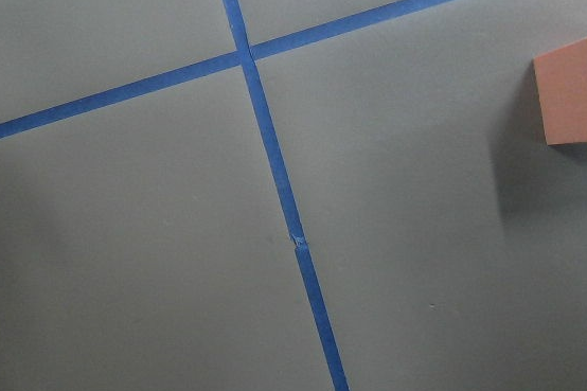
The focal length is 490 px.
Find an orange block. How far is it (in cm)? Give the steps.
Location: (567, 71)
Edge pixels: (566, 46), (566, 142)
Size in pixels = 142 - 46 = 96 px
True size: about 5.8 cm
Depth = focal length * true size / size in pixels = 490 * 5.8 / 96 = 29.6 cm
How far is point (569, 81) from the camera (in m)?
0.293
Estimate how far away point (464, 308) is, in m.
0.344
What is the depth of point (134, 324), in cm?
35.5
